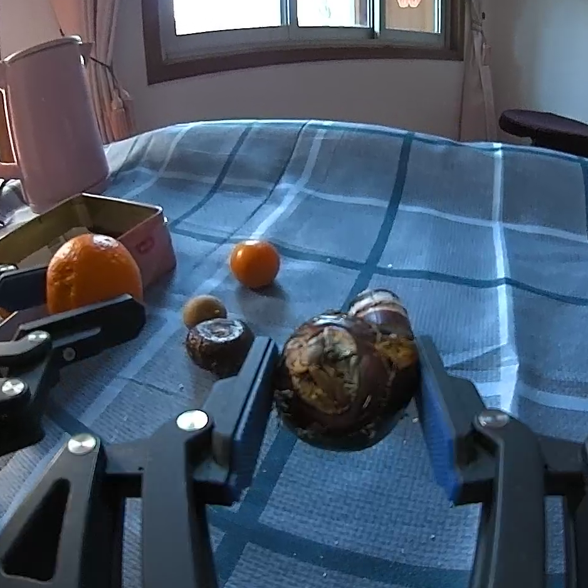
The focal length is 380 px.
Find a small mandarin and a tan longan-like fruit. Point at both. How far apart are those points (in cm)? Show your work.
Small mandarin: pixel (254, 262), depth ~ 26.1 cm
Tan longan-like fruit: pixel (204, 310), depth ~ 21.9 cm
Difference across the image ~ 3.6 cm
Depth difference = 26.1 - 21.9 = 4.2 cm
Straight-line distance = sqrt(difference across the image**2 + depth difference**2) = sqrt(3.6**2 + 4.2**2) = 5.5 cm
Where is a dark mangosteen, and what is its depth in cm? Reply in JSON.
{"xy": [343, 387], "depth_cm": 9.4}
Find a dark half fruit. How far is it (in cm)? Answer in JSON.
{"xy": [219, 346], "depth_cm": 19.4}
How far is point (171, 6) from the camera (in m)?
1.01
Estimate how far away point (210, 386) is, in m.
0.19
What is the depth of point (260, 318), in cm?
24.2
